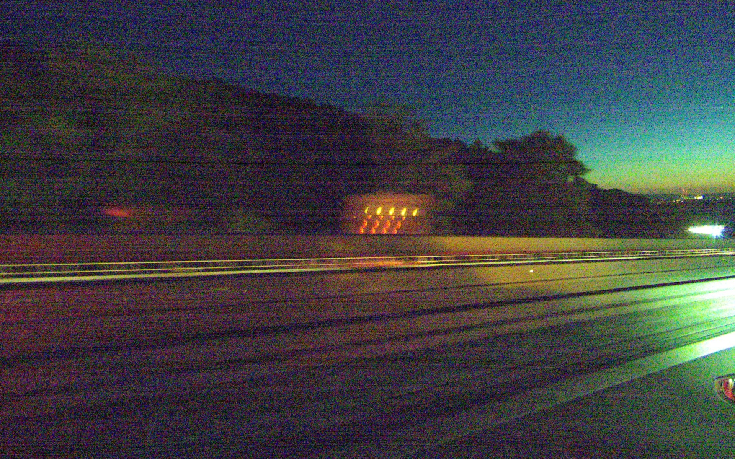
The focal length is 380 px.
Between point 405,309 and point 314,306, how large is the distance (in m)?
0.88

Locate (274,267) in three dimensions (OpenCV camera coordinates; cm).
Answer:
(-78, 28, 309)

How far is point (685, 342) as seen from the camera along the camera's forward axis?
5.30 metres

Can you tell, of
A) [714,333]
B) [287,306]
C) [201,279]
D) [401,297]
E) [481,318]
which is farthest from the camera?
[714,333]

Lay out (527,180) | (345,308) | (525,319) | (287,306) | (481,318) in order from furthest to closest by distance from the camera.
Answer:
(527,180) > (525,319) > (481,318) > (345,308) > (287,306)

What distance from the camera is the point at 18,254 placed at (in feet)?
7.02

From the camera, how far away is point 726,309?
293 inches

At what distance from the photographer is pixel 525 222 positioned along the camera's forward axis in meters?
59.9

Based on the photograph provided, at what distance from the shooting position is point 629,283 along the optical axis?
5.32 meters

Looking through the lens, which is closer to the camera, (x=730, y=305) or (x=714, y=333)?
(x=714, y=333)

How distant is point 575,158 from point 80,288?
69.5m

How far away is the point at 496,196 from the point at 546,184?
10.0 meters

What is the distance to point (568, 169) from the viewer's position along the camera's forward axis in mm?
60088

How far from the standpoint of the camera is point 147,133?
28.3 metres

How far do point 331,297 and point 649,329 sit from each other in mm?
5558

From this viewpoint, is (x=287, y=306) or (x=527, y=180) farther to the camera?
(x=527, y=180)

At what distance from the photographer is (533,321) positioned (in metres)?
4.32

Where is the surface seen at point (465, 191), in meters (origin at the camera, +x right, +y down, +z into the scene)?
(10.70, -4.36, 42.34)

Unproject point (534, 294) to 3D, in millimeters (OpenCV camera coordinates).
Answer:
(1880, 688, 4325)

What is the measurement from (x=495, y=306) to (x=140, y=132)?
102 feet

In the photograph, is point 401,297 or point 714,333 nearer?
point 401,297

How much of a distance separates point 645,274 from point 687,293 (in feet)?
4.94

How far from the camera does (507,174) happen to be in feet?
183
